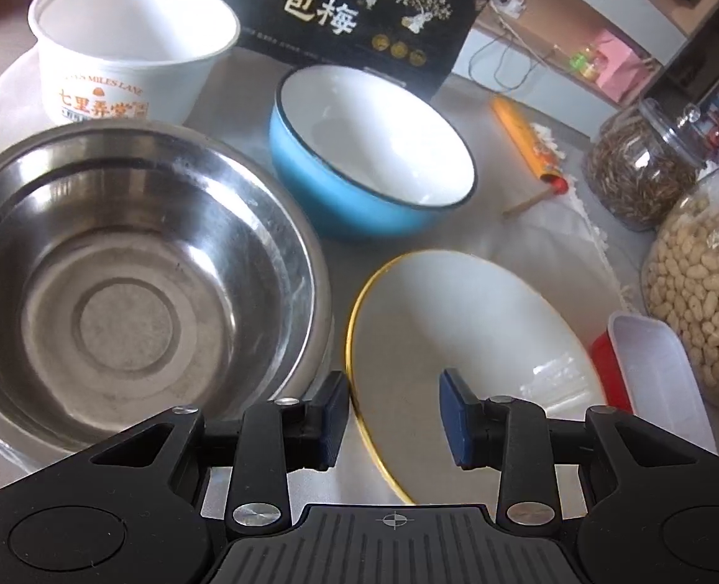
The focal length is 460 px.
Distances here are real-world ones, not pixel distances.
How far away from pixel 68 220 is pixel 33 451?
5.07 inches

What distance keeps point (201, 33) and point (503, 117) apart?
16.02 inches

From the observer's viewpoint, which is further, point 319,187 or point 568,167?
point 568,167

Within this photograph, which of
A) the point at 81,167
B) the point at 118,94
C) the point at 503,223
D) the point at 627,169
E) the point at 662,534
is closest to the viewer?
the point at 662,534

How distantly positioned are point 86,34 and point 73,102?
0.312 feet

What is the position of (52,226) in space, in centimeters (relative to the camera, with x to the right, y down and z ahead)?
(-15.7, -3.1, 19.8)

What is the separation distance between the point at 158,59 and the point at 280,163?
6.92 inches

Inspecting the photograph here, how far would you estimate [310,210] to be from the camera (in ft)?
0.877

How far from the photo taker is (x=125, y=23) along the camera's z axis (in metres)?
0.285

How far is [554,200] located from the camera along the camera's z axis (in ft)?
1.582

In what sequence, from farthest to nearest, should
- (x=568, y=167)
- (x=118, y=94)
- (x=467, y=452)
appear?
(x=568, y=167) → (x=118, y=94) → (x=467, y=452)

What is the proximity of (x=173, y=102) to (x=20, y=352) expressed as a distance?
17.4 cm

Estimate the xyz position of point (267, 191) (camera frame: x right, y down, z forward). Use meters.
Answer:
(-0.046, -0.049, 0.223)

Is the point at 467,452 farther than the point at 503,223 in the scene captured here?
No

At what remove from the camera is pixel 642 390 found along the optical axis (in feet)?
1.176

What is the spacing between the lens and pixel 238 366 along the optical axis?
21.2 centimetres

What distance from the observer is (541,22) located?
176.2 cm

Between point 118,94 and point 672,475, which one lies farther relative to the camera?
point 118,94

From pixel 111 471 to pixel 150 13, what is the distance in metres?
0.352

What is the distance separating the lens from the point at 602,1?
1.412 m

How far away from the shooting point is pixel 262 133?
340 millimetres

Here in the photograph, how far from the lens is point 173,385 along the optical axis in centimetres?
20.2

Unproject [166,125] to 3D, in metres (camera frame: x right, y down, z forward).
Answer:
(-0.102, -0.084, 0.215)
